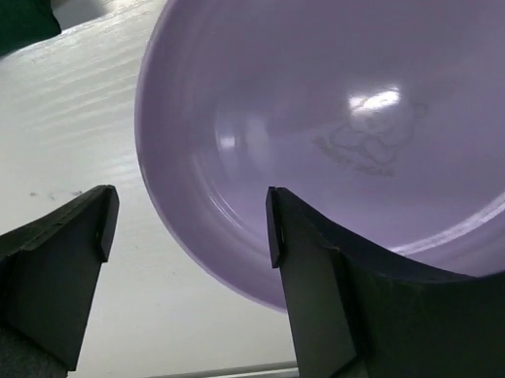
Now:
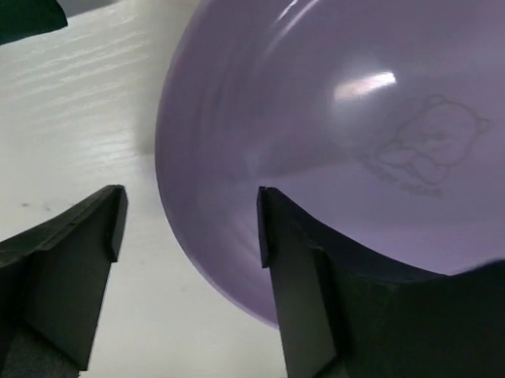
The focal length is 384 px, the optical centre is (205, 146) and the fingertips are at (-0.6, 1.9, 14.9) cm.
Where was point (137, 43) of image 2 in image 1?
[124, 48]
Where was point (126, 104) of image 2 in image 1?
[117, 101]
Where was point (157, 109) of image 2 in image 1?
[135, 98]
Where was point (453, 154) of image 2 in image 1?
[397, 137]
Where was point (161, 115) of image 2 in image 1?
[139, 103]
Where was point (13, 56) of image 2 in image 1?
[21, 62]
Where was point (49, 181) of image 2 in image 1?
[54, 172]
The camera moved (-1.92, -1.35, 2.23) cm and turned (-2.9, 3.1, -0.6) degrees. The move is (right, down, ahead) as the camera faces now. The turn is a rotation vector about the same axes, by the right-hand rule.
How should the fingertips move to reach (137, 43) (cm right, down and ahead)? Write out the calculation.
Match in image 1: (124, 48)
Lens distortion: small
Without the rotation = (124, 48) rotated by (2.9, -3.1, 0.6) degrees = (102, 25)
Shift in x = 102 - 137 = -35 px
Pixels from centre = 102 - 205 = -103 px
Depth = (focal length * move right - pixels from centre * move ahead) / shift = (384 * (-1.92) - (-103) * 2.23) / (-35) = (-737.28 - (-229.69)) / (-35) = -507.59 / (-35) = 14.5 cm
Right of the camera = (x - centre x) * depth / focal length = (137 - 205) * 14.5 / 384 = -2.6 cm
Down from the camera = (y - centre y) * depth / focal length = (43 - 146) * 14.5 / 384 = -3.9 cm
Offset = (right, down, depth) - fingertips = (-2.6, -3.9, 14.5) - (-0.6, 1.9, 14.9) = (-2.0, -5.8, -0.4) cm
Is that point where the fingertips would close? no
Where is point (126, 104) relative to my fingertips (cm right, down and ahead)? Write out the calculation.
Match in image 1: (117, 101)
Lens distortion: small
Without the rotation = (117, 101) rotated by (2.9, -3.1, 0.6) degrees = (95, 79)
Shift in x = 95 - 126 = -31 px
Pixels from centre = 95 - 205 = -110 px
Depth = (focal length * move right - pixels from centre * move ahead) / shift = (384 * (-1.92) - (-110) * 2.23) / (-31) = (-737.28 - (-245.3)) / (-31) = -491.98 / (-31) = 15.9 cm
Right of the camera = (x - centre x) * depth / focal length = (126 - 205) * 15.9 / 384 = -3.3 cm
Down from the camera = (y - centre y) * depth / focal length = (104 - 146) * 15.9 / 384 = -1.7 cm
Offset = (right, down, depth) - fingertips = (-3.3, -1.7, 15.9) - (-0.6, 1.9, 14.9) = (-2.7, -3.6, 1.0) cm
Is that point where the fingertips would close? no
